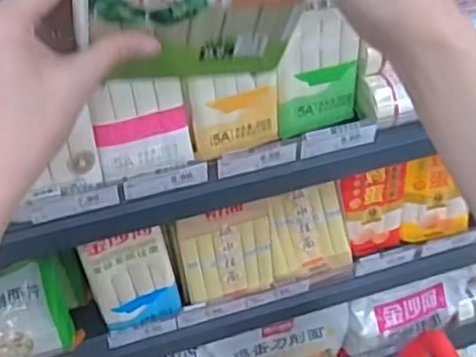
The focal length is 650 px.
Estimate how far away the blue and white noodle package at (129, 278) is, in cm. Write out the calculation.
Endpoints: (118, 235), (142, 324)
Real span ≈ 12.8 cm
Span in pixels = √((142 - 118)² + (324 - 235)²) = 92 px
Distance = focal length · real span / span in pixels = 650 · 12.8 / 92 = 90.4 cm
